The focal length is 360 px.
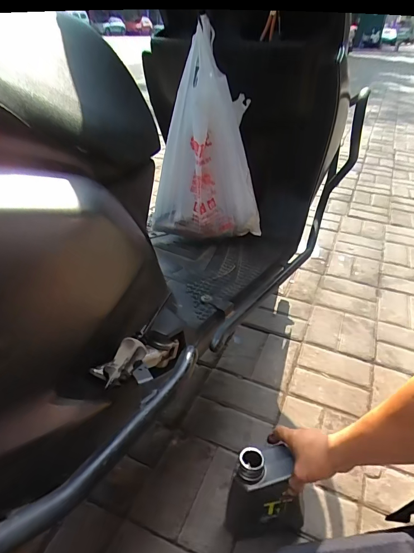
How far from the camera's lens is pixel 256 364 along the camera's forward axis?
1012 mm

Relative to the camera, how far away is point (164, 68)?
0.849 metres

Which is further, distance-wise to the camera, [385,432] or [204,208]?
[204,208]

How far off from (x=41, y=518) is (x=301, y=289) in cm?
118.1

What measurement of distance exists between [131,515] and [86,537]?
8.2 cm

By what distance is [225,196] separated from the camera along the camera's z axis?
824mm

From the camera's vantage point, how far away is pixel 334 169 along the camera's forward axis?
3.505 feet

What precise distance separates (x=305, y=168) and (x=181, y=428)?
2.480 feet

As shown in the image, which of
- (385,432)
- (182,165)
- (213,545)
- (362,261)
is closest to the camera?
(385,432)

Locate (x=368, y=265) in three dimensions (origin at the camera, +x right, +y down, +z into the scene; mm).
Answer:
(698, -47, 1558)

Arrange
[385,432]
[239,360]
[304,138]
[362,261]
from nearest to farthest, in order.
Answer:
1. [385,432]
2. [304,138]
3. [239,360]
4. [362,261]

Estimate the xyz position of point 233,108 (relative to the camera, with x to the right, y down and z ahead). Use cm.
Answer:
(5.5, -34.7, 74.5)

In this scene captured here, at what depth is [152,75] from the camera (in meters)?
0.895

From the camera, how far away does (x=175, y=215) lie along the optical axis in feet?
2.803

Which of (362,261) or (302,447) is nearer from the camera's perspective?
(302,447)

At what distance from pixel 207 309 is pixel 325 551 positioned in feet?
1.206

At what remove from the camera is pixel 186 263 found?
0.807 m

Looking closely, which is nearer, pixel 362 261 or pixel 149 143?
pixel 149 143

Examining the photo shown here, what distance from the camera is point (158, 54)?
83.5cm

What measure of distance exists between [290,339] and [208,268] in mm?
461

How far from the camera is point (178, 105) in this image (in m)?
0.721

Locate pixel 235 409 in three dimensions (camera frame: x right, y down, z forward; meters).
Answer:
(0.071, 0.327, 0.892)

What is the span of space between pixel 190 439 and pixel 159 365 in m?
0.433
